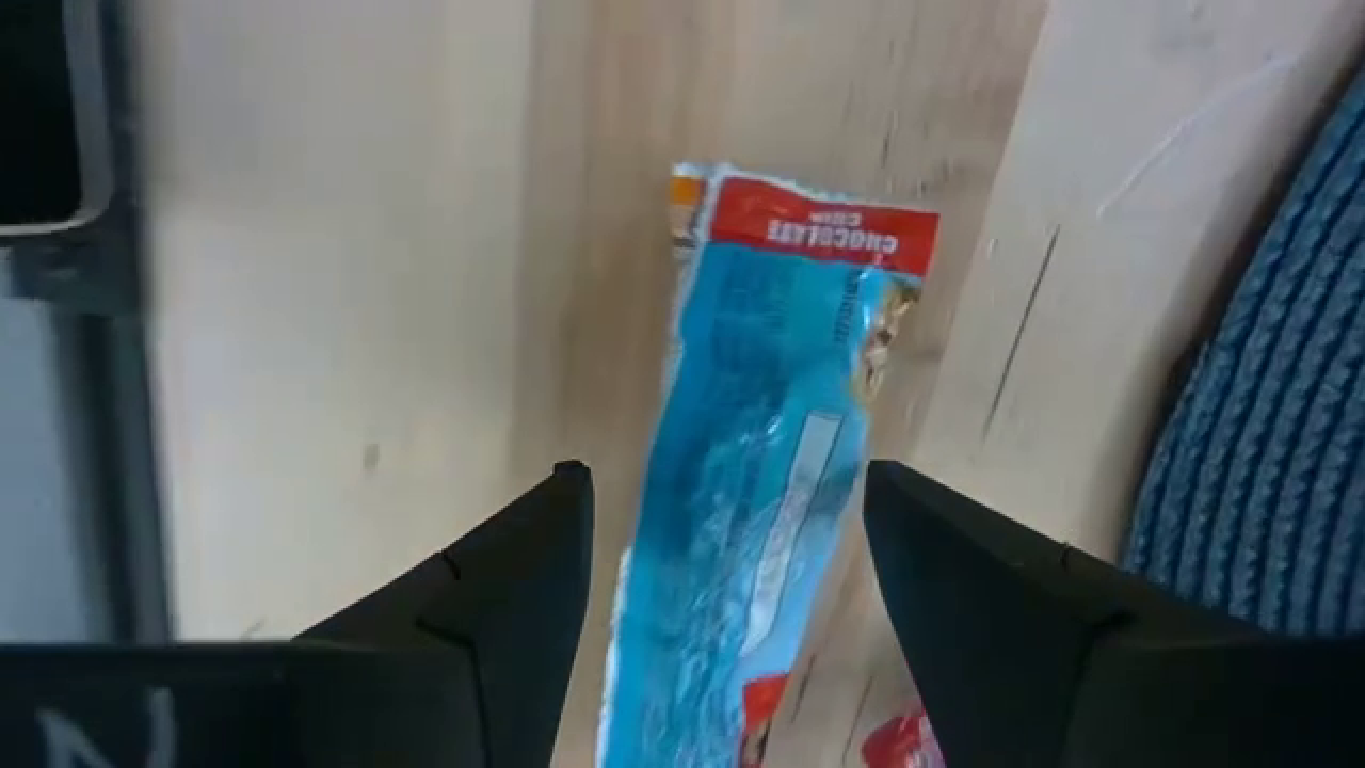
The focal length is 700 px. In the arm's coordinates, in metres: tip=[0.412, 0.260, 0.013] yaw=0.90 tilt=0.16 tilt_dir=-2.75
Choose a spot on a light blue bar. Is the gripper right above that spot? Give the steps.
Light blue bar: pixel (751, 481)
Going straight down, the gripper lands at: (746, 498)
Error right in the image ~ 0.001 m
Error up in the image ~ 0.007 m
Image right, in the arm's axes = (cos(yaw), sin(yaw)) = (cos(0.90), sin(0.90)) = (0.622, 0.783)
Image up, in the arm's axes = (-sin(yaw), cos(yaw)) = (-0.783, 0.622)
Move = error right * image right + error up * image up = 0.001 * (0.622, 0.783) + 0.007 * (-0.783, 0.622) = (-0.005, 0.005) m
Target = tip + move = (0.412, 0.260) + (-0.005, 0.005) = (0.407, 0.265) m
Distance to move = sqrt((-0.005)**2 + 0.005**2) = 0.007 m
Lined up (within 0.02 m)? 0.007 < 0.02, so yes
